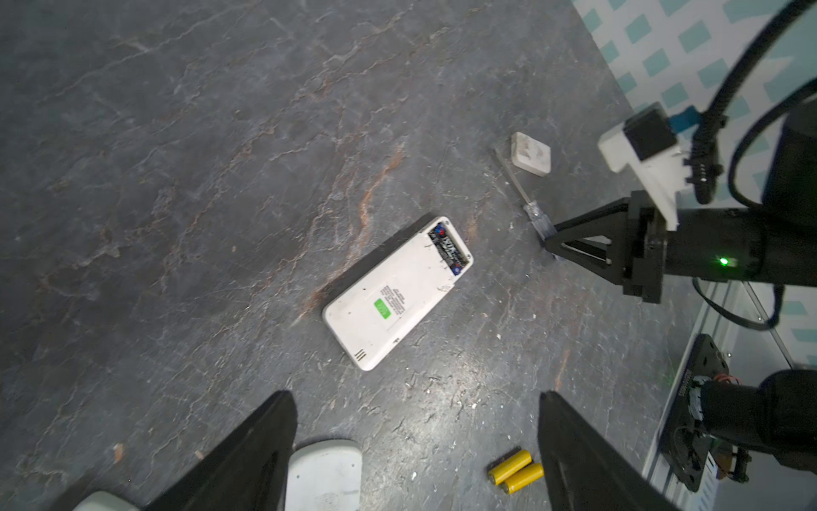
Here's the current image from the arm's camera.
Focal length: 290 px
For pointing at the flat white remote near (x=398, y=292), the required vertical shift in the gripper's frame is down.
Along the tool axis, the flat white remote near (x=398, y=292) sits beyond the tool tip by 13.1 cm.
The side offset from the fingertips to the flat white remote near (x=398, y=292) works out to 1.0 cm left.
